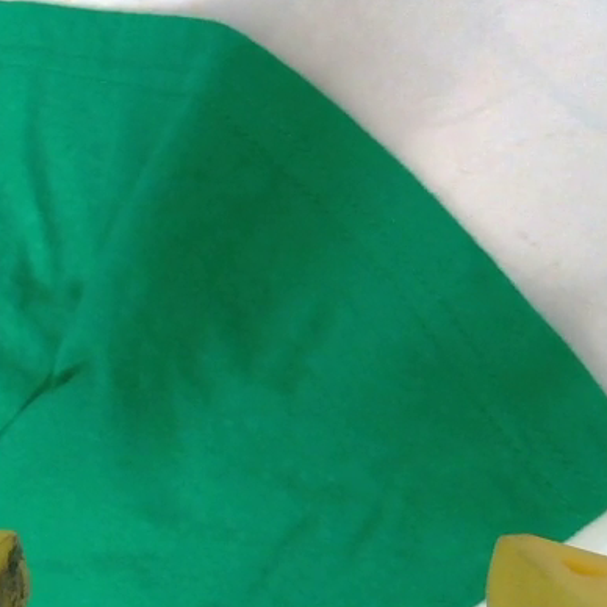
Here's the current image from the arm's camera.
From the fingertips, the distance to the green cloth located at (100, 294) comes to 10cm.
